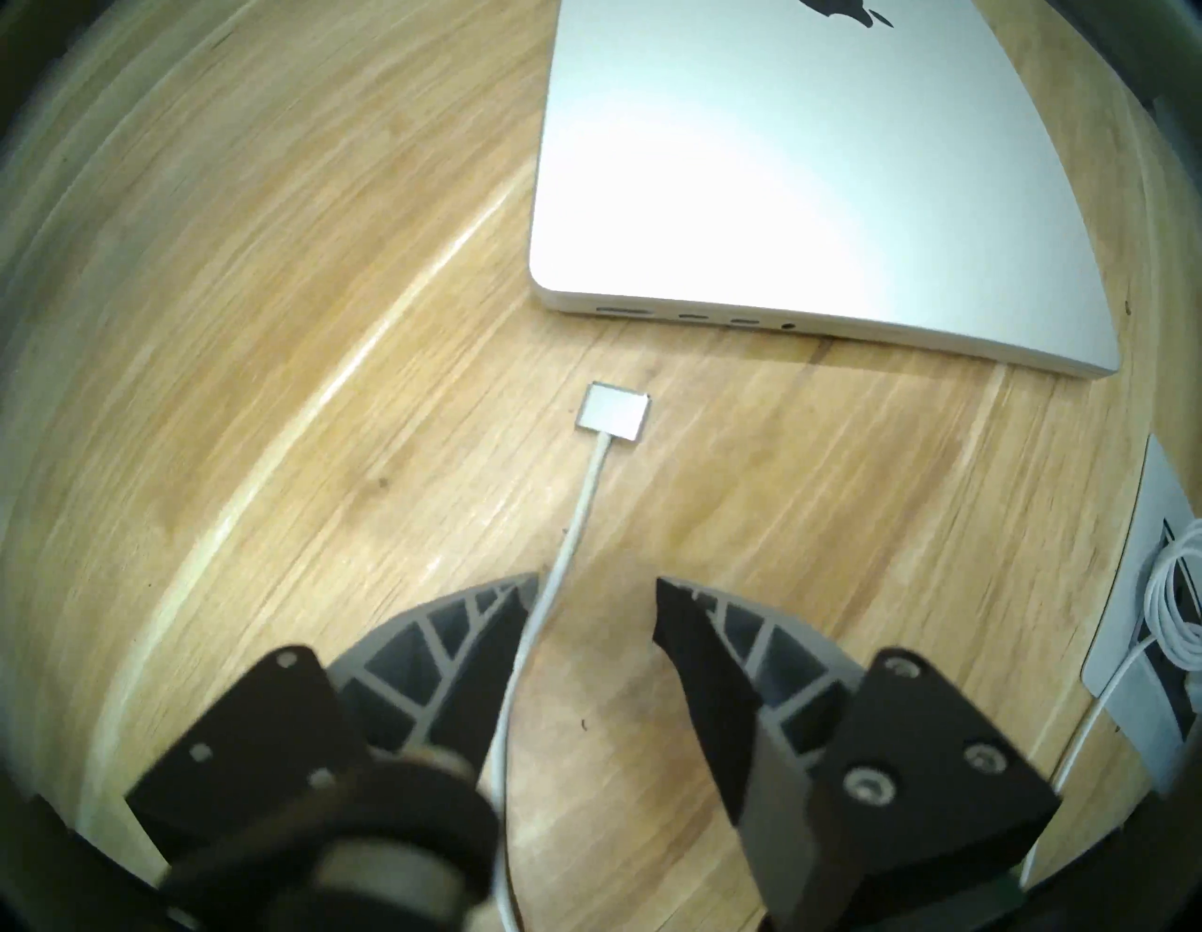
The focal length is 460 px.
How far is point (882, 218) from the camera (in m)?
0.127
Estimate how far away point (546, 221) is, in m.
0.119
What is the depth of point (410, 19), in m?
0.149
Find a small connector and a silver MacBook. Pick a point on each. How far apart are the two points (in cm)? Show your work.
Small connector: at (611, 409), depth ≈ 12.3 cm
Silver MacBook: at (815, 166), depth ≈ 12.8 cm
Difference across the image ≈ 9.9 cm
Depth difference = 12.8 - 12.3 = 0.5 cm
Distance = √(difference across the image² + depth difference²) = √(9.9² + 0.5²) = 9.9 cm
